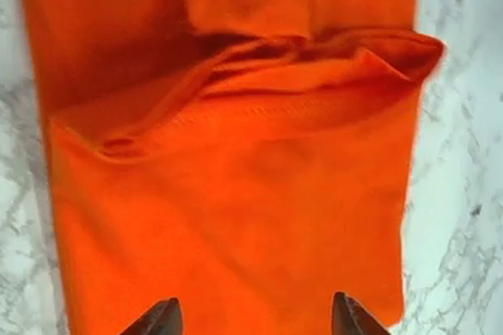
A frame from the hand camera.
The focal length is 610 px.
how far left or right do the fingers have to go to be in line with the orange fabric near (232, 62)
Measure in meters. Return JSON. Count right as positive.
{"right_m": -0.009}
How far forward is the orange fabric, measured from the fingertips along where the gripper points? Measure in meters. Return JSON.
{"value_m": 0.129}
